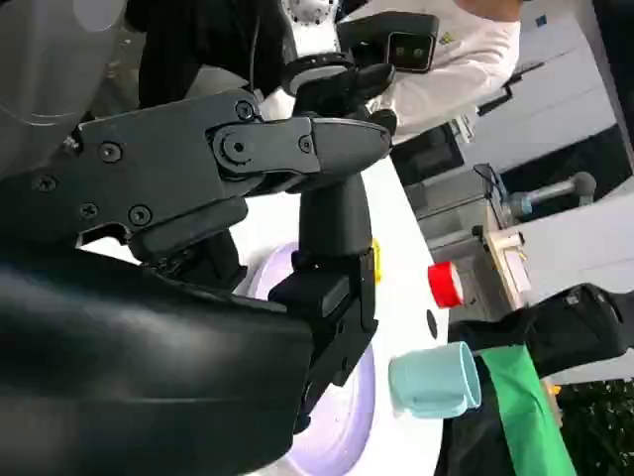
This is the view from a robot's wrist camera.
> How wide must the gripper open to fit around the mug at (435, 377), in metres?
around 0.111 metres
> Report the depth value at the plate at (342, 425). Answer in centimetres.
around 34.6 centimetres
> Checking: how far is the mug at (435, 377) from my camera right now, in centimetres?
around 46.4 centimetres
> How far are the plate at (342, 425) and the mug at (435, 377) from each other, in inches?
around 6.6 inches
